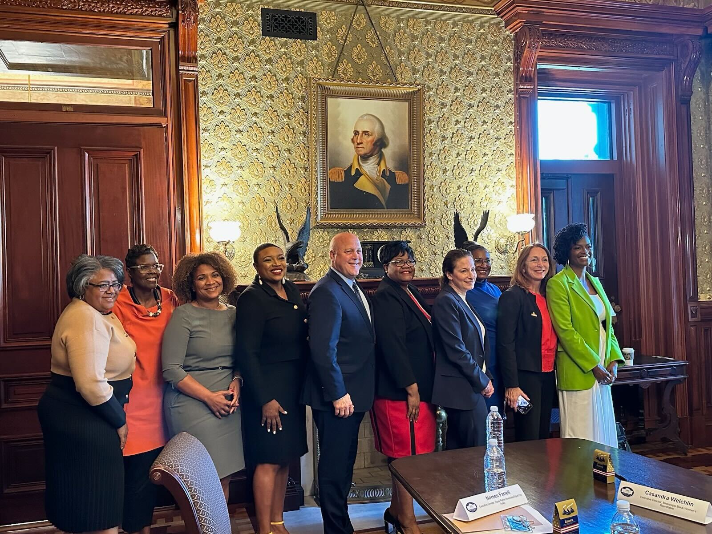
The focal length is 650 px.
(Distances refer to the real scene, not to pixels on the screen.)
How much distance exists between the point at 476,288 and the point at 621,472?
2.11 meters

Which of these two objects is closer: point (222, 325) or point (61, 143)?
point (222, 325)

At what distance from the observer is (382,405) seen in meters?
3.68

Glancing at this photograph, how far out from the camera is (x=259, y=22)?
4.84 meters

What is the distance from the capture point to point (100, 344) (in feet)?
8.93

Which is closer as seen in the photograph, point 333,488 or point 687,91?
point 333,488

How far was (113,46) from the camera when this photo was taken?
4617mm

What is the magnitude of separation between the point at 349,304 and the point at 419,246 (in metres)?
1.78

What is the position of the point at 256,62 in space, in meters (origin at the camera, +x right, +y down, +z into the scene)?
(-0.74, -1.51, 4.83)

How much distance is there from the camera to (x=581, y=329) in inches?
159

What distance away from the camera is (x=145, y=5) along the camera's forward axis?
4.57 m

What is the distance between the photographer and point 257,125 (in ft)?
15.8

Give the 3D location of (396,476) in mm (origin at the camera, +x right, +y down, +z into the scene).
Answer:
(155, 805, 2510)

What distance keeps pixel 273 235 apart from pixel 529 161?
223 centimetres

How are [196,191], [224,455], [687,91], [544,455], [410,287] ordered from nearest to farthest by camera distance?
1. [544,455]
2. [224,455]
3. [410,287]
4. [196,191]
5. [687,91]

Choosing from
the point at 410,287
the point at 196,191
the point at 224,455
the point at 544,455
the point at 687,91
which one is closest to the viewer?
the point at 544,455

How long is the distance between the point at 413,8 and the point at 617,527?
4.42 m

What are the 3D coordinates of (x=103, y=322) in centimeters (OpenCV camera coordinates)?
(-107, 24, 278)

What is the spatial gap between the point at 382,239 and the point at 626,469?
3.00m

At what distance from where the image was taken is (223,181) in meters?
4.73

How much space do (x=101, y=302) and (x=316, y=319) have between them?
1.07 meters

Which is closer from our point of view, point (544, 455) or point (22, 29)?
point (544, 455)

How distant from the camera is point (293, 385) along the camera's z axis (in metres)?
3.47
